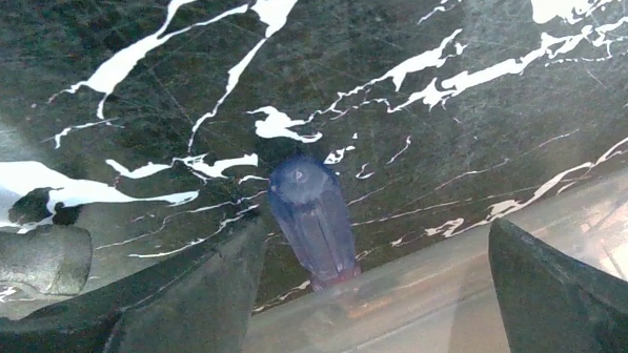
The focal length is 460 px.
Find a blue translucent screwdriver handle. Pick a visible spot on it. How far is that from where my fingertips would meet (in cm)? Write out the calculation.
Where the fingertips would meet: at (372, 225), depth ≈ 14.9 cm
Blue translucent screwdriver handle: at (310, 214), depth ≈ 13.1 cm
Ahead = object depth - fingertip depth = 13.1 - 14.9 = -1.8 cm
Right of the fingertips ≈ -1.8 cm
Down from the fingertips ≈ -0.5 cm
Total distance = sqrt(ahead^2 + right^2 + down^2) = sqrt((-1.8)^2 + (-1.8)^2 + (-0.5)^2) = 2.6 cm
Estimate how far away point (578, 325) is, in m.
0.081
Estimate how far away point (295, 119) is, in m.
0.116
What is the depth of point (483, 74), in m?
0.134
